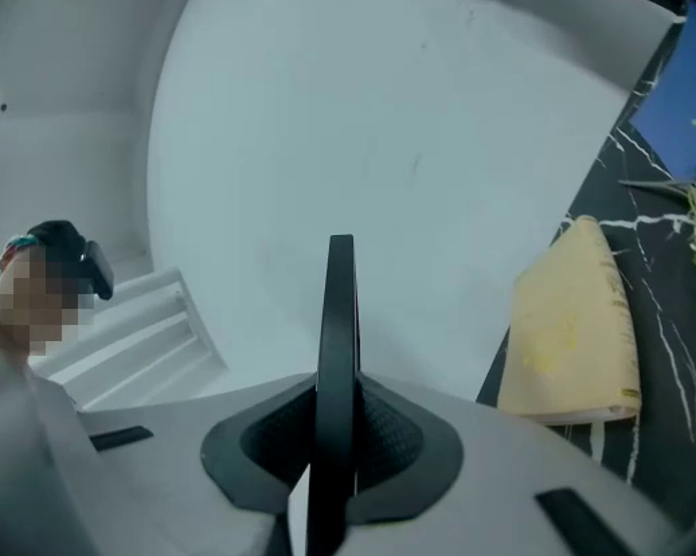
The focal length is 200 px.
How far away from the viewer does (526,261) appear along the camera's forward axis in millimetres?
351

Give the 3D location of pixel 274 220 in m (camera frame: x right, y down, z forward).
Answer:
(-0.221, -0.172, 0.575)

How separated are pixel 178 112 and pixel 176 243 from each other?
26.95 inches

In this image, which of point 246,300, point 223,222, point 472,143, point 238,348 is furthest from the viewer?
point 238,348

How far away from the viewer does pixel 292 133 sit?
1.508 feet

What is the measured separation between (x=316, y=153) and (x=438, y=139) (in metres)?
0.291

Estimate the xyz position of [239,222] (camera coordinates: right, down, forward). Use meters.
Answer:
(-0.376, -0.193, 0.637)

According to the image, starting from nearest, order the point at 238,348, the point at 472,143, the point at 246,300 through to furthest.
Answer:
the point at 472,143 < the point at 246,300 < the point at 238,348

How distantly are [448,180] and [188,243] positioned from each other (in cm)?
109.9

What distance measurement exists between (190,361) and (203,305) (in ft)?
1.496

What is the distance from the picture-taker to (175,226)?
0.855 meters

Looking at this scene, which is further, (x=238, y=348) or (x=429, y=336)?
(x=238, y=348)

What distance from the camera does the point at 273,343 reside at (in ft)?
2.549

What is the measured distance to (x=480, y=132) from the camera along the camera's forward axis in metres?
0.308

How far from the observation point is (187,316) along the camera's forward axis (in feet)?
3.666

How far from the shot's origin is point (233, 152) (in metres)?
0.555

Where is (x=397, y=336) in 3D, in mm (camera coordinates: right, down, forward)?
(134, 160, 538)

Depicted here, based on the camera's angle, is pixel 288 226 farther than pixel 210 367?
No

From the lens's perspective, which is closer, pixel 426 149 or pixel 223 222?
pixel 426 149

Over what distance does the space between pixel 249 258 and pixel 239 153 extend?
361mm

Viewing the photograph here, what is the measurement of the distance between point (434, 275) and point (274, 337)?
0.628 m

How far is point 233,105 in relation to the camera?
49.4 cm

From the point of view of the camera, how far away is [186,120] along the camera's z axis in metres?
0.600
